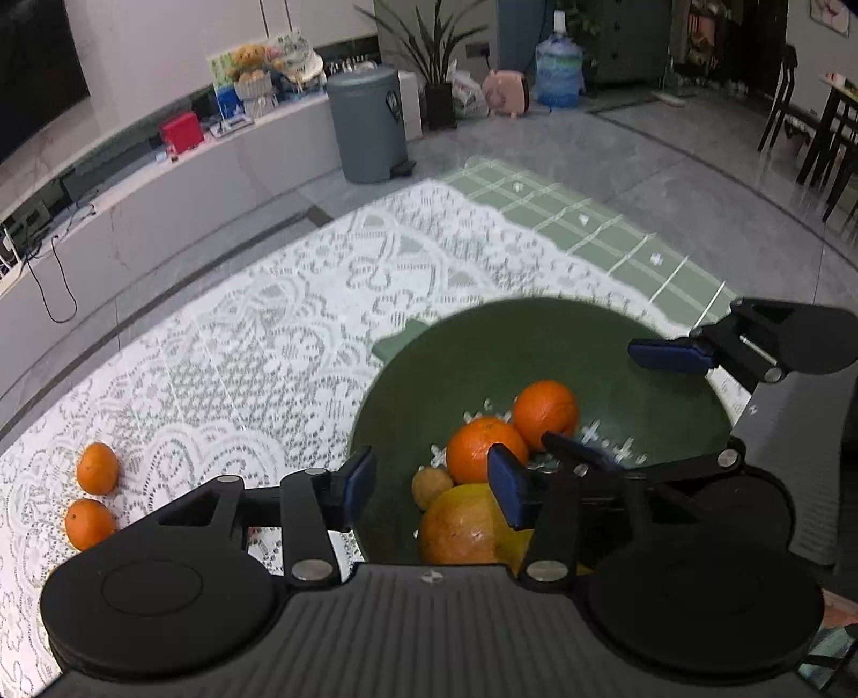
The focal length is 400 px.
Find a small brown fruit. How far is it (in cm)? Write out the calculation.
Position in the image: (431, 486)
Opposite edges: (412, 498), (445, 470)
Size in pixels = √((445 - 412)² + (498 - 470)²) = 43 px
Real size ≈ 2.5 cm
Depth = focal length · real size / size in pixels = 400 · 2.5 / 43 = 23.3 cm
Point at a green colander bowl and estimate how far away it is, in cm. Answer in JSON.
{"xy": [590, 376], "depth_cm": 25.0}
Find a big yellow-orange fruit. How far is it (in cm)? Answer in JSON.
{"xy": [466, 526], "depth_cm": 17.7}
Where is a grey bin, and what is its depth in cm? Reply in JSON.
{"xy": [370, 124], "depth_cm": 117.2}
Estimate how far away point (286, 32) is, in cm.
112.0
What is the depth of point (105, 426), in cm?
29.3
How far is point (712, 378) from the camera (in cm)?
27.5
